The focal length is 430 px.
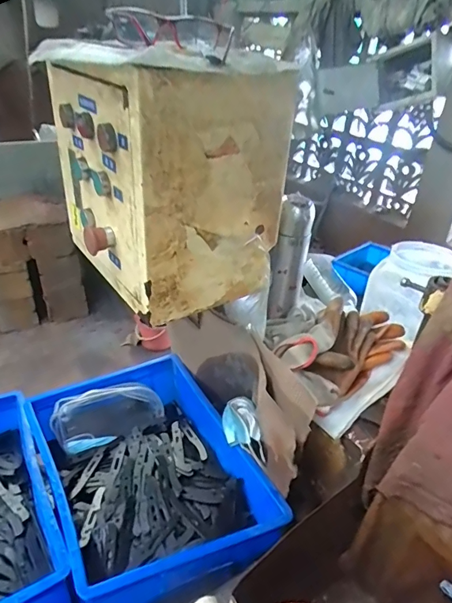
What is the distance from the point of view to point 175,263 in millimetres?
513

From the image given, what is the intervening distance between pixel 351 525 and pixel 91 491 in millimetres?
416

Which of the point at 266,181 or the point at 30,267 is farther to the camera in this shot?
the point at 30,267

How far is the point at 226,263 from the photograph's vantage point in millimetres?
561

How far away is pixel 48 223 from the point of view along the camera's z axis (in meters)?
1.853

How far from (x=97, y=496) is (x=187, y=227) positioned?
18.90 inches

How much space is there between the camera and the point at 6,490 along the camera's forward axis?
0.705 m

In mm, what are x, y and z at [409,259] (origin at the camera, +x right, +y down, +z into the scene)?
(335, -77, 788)

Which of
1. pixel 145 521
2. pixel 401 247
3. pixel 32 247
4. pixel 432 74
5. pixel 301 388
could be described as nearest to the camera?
pixel 301 388

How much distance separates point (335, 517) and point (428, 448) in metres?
0.211

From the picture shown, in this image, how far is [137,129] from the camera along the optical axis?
0.437 metres

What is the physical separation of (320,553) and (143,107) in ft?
2.053

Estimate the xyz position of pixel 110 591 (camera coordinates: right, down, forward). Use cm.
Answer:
(-13.7, 34.5, 51.2)

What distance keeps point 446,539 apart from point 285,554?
239mm

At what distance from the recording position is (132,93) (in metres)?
0.428

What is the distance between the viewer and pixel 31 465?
2.200 feet

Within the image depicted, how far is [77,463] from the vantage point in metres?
0.768

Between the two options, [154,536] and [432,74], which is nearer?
[154,536]

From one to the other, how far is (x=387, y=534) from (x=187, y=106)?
1.896 ft

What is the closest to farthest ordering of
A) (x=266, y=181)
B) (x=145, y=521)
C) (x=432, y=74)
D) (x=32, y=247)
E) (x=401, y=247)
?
1. (x=266, y=181)
2. (x=145, y=521)
3. (x=401, y=247)
4. (x=32, y=247)
5. (x=432, y=74)

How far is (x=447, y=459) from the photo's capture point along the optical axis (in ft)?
1.502

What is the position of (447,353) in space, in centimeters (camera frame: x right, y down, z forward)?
(26.2, 6.2, 50.8)
